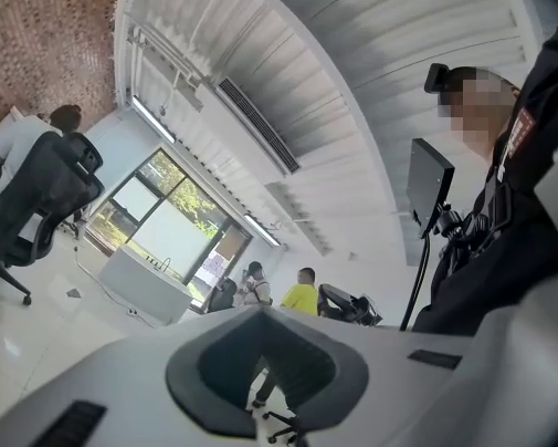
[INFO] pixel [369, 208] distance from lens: 3512 millimeters
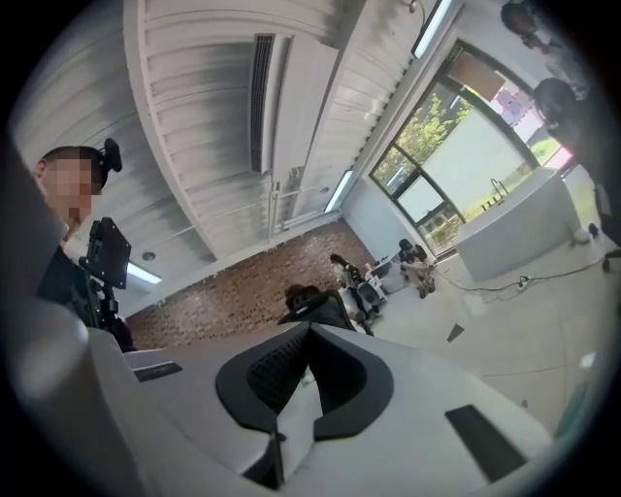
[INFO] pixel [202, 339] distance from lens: 3231 millimeters
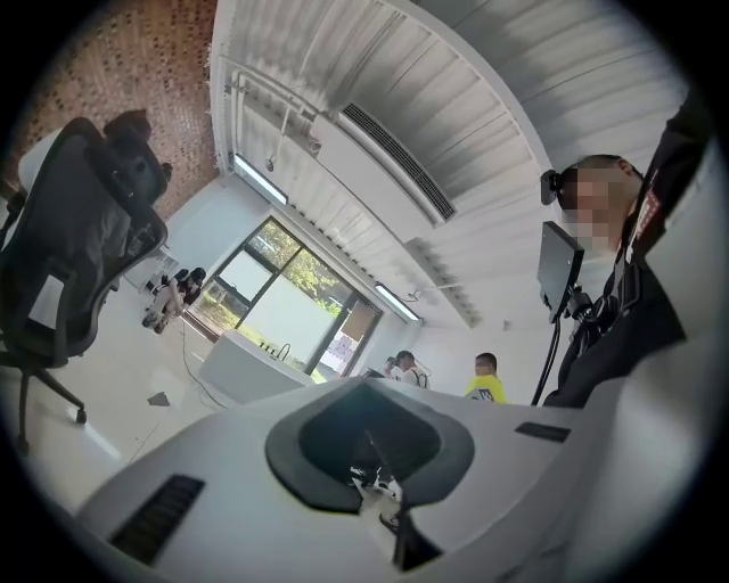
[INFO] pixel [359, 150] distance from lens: 2006 millimeters
